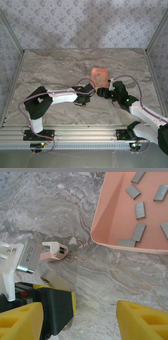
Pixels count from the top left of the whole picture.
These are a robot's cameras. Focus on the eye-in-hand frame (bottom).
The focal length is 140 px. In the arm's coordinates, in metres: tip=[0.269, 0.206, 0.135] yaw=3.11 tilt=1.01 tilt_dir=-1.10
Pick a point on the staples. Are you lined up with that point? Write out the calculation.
Staples: at (140, 209)
Going straight down, the gripper lands at: (134, 309)
Gap right in the image ≈ 0.036 m
Gap up in the image ≈ 0.137 m
Image right, in the arm's axes = (cos(yaw), sin(yaw)) = (cos(3.11), sin(3.11)) = (-1.000, 0.032)
Image up, in the arm's axes = (-sin(yaw), cos(yaw)) = (-0.032, -1.000)
Move = gap right × image right + gap up × image up = 0.036 × (-1.000, 0.032) + 0.137 × (-0.032, -1.000) = (-0.040, -0.136) m
New position = tip + move = (0.269, 0.206) + (-0.040, -0.136) = (0.229, 0.070) m
Length of the move = √((-0.040)² + (-0.136)²) = 0.142 m
Lined up (within 0.02 m)? 0.142 ≥ 0.02, so no
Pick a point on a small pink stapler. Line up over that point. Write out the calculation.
Small pink stapler: at (55, 251)
Going straight down, the gripper lands at: (134, 309)
Gap right in the image ≈ -0.123 m
Gap up in the image ≈ 0.110 m
Image right, in the arm's axes = (cos(yaw), sin(yaw)) = (cos(3.11), sin(3.11)) = (-1.000, 0.032)
Image up, in the arm's axes = (-sin(yaw), cos(yaw)) = (-0.032, -1.000)
Move = gap right × image right + gap up × image up = -0.123 × (-1.000, 0.032) + 0.110 × (-0.032, -1.000) = (0.119, -0.114) m
New position = tip + move = (0.269, 0.206) + (0.119, -0.114) = (0.388, 0.092) m
Length of the move = √(0.119² + (-0.114)²) = 0.165 m
Lined up before the move (within 0.02 m)? 0.165 ≥ 0.02, so no
